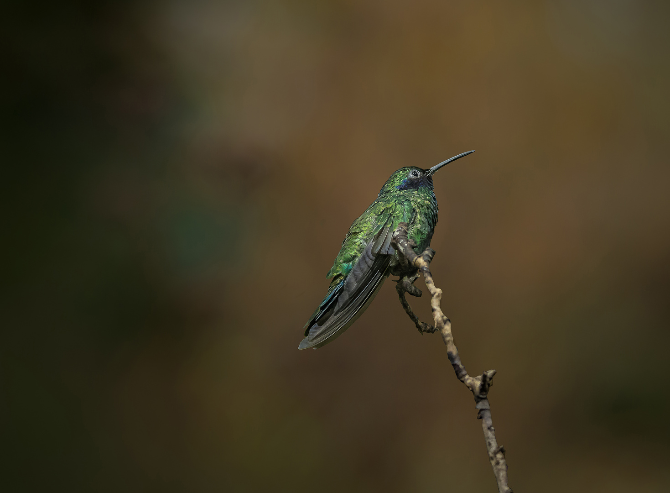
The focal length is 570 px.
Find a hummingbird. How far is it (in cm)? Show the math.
Location: (374, 251)
Opposite edges: (305, 348), (472, 150)
Size in the image = √((472 − 305)² + (348 − 150)²) = 259 px
Real size ≈ 12.0 cm
Distance from the camera = focal length × real size / size in the image = 570 × 12.0 / 259 = 26.4 cm
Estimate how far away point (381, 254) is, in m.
0.252
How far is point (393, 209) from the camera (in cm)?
26.9
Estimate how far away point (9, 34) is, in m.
0.355
